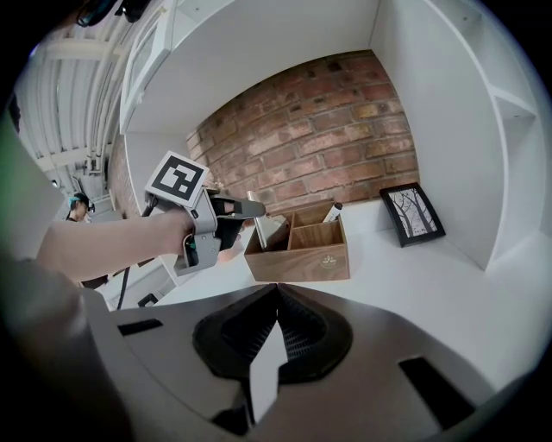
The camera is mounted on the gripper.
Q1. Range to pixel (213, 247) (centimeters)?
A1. 17 centimeters.

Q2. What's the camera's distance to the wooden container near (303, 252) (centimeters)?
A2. 21 centimeters.

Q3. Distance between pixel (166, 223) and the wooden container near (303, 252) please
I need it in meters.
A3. 0.20 meters.

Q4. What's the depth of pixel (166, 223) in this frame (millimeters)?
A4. 138 millimeters.

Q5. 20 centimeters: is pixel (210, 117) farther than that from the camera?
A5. Yes.

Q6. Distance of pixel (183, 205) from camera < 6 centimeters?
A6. No.

